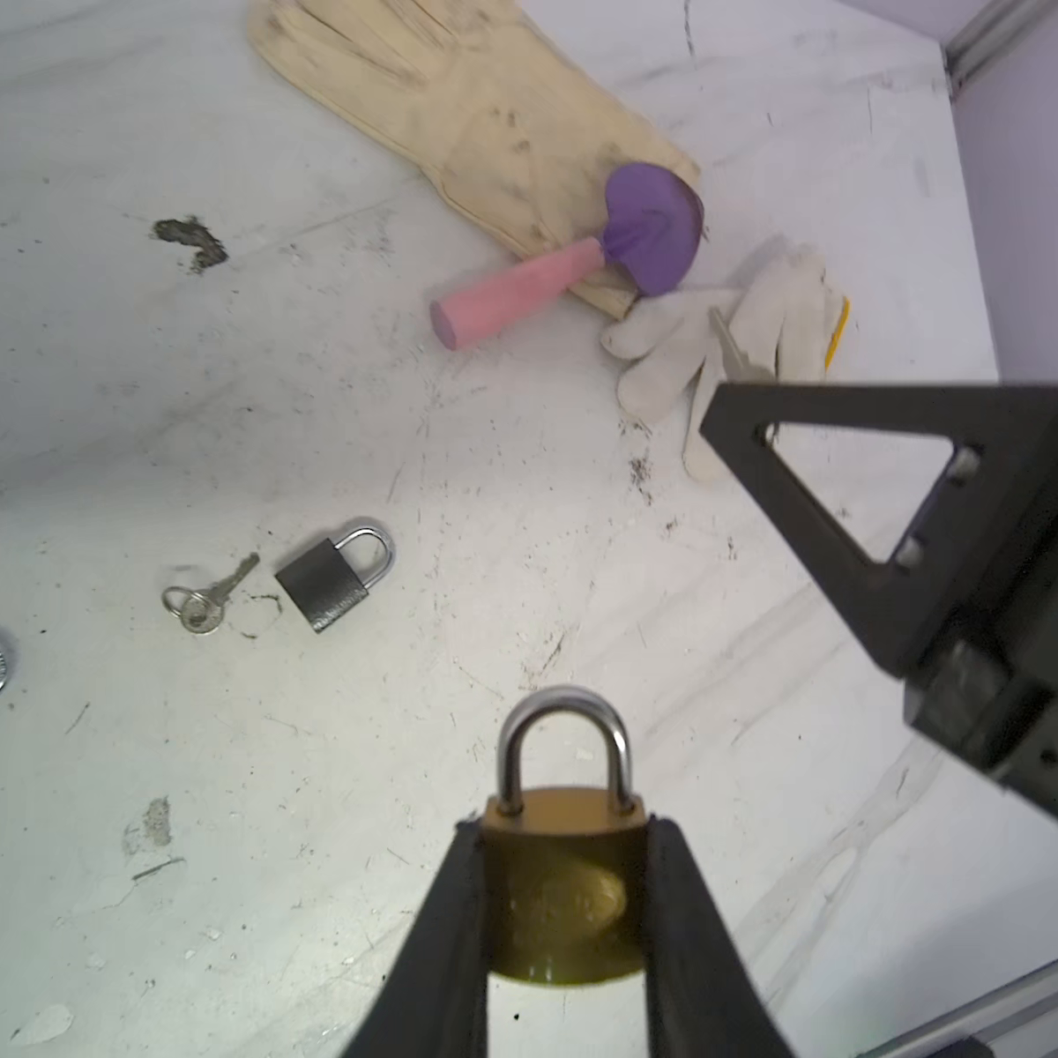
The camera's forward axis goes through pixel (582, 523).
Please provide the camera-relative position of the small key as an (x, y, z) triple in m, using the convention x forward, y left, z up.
(0.261, 0.162, -0.035)
